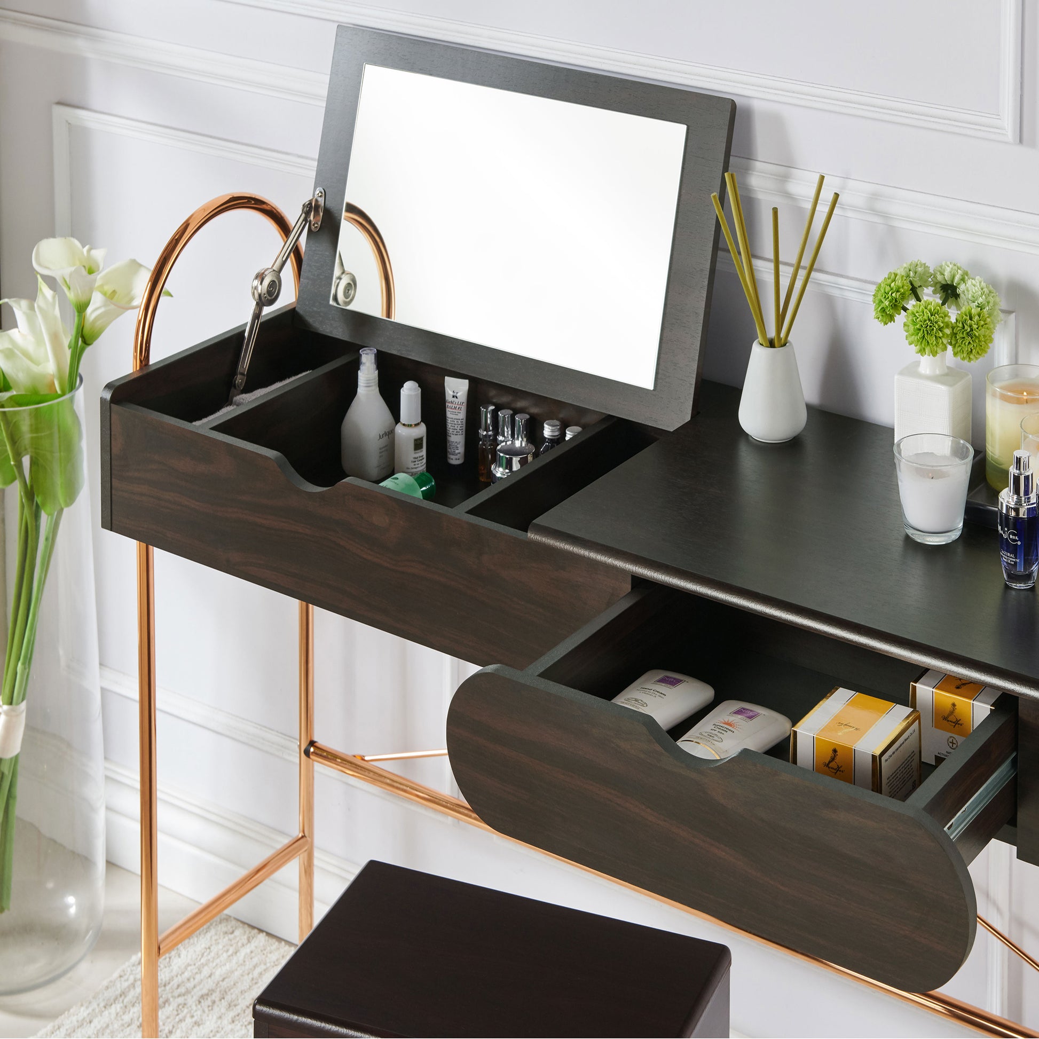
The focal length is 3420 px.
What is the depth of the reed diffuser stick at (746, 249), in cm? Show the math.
Endpoints: (729, 172), (765, 346)
Physical span ≈ 17.1 cm
Span in the image = sqrt((765 - 729)^2 + (346 - 172)^2) = 178 px
Distance = focal length * physical span / span in the image = 3420 * 17.1 / 178 = 328.6 cm
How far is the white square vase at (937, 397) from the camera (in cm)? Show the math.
Endpoints: (942, 352), (942, 434)
Physical span ≈ 7.8 cm
Span in the image = 434 - 352 = 82 px
Distance = focal length * physical span / span in the image = 3420 * 7.8 / 82 = 325.3 cm
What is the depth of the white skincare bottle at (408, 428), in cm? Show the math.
Endpoints: (411, 380), (411, 476)
Physical span ≈ 9.8 cm
Span in the image = 476 - 380 = 96 px
Distance = focal length * physical span / span in the image = 3420 * 9.8 / 96 = 349.1 cm
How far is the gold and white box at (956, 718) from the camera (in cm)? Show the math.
Endpoints: (934, 671), (935, 766)
Physical span ≈ 8.5 cm
Span in the image = sqrt((935 - 934)^2 + (766 - 671)^2) = 95 px
Distance = focal length * physical span / span in the image = 3420 * 8.5 / 95 = 306.0 cm
